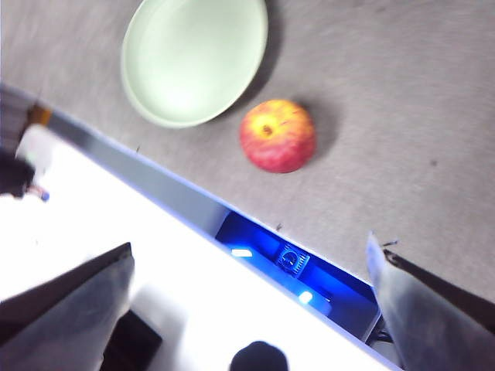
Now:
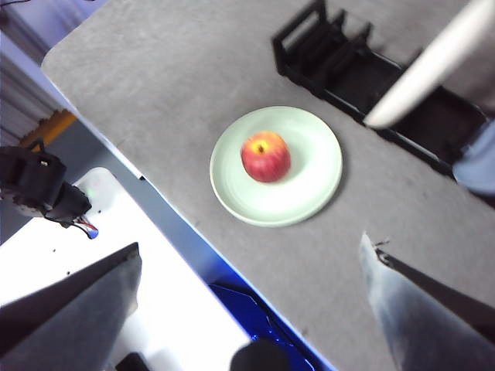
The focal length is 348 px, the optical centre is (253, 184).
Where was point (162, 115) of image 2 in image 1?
[68, 43]
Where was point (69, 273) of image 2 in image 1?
[40, 242]
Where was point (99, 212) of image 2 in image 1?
[43, 172]
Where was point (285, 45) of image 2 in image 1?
out of view
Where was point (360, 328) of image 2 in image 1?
[335, 200]
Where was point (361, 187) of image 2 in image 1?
[301, 32]
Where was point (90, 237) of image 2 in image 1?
[44, 201]
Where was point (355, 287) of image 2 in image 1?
[320, 157]
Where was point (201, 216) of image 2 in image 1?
[138, 139]
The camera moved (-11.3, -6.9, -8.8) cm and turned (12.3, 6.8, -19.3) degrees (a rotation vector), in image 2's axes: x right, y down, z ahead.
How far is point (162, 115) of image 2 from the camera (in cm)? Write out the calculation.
Match in image 1: (68, 43)
Lens distortion: small
With the camera's turn undone = (68, 43) rotated by (-12.3, -6.8, 19.3) degrees = (75, 59)
Disparity in x = 75 - 162 = -87 px
Pixels from centre = 75 - 253 = -178 px
Depth = (focal length · move right - pixels from centre · move ahead) / disparity = (348 · (-11.3) - (-178) · (-8.8)) / (-87) = (-3932.4 - 1566.4) / (-87) = -5498.8 / (-87) = 63.2 cm
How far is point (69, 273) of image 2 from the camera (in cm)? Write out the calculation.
Match in image 1: (40, 242)
Lens distortion: small
With the camera's turn undone = (40, 242) rotated by (-12.3, -6.8, 19.3) degrees = (-53, 237)
Disparity in x = -53 - 69 = -122 px
Pixels from centre = -53 - 253 = -306 px
Depth = (focal length · move right - pixels from centre · move ahead) / disparity = (348 · (-11.3) - (-306) · (-8.8)) / (-122) = (-3932.4 - 2692.8) / (-122) = -6625.2 / (-122) = 54.3 cm
